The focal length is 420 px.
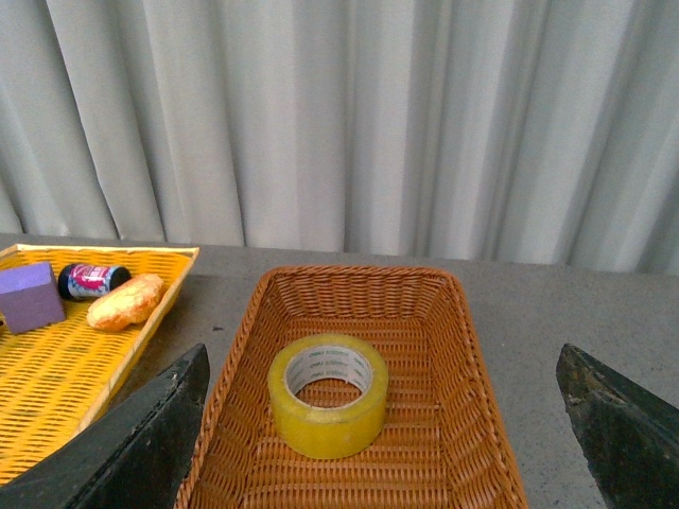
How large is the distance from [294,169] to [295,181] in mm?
21

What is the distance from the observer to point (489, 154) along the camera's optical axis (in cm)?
60.9

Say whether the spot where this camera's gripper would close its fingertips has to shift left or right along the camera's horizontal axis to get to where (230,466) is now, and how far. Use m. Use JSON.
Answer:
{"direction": "left", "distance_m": 0.097}

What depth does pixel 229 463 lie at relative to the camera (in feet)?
1.12

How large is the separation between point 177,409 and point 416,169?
60.8 cm

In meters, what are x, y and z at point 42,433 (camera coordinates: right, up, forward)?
(-0.279, -0.163, 0.393)

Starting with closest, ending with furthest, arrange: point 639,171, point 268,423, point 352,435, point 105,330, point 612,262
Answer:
point 352,435 < point 268,423 < point 105,330 < point 639,171 < point 612,262

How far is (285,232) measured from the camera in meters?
0.71

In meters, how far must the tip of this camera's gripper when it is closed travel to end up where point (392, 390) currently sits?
0.36

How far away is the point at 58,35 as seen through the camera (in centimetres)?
55.2

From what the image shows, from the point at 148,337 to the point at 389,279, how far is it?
29.4cm

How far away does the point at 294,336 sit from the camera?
0.51m

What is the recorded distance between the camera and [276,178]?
65.9 centimetres

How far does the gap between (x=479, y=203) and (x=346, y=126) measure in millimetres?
233

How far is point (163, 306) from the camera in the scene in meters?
0.48

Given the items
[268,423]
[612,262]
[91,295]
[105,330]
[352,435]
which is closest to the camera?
[352,435]

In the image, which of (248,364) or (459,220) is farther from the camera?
(459,220)

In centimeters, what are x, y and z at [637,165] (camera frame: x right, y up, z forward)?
(42.2, 13.3, 59.5)

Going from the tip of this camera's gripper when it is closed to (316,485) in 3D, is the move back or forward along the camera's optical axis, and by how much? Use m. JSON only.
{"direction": "forward", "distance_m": 0.246}

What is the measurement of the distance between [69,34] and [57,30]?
0.02m

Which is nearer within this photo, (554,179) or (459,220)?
(554,179)

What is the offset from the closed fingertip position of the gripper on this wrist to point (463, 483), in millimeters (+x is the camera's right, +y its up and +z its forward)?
(90, -156, 234)

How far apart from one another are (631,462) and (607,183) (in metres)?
0.68

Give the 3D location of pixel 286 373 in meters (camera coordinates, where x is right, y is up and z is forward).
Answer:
(-0.048, -0.104, 0.385)

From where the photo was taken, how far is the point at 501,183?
0.66 metres

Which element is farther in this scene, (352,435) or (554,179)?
(554,179)

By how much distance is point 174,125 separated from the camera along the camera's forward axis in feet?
1.97
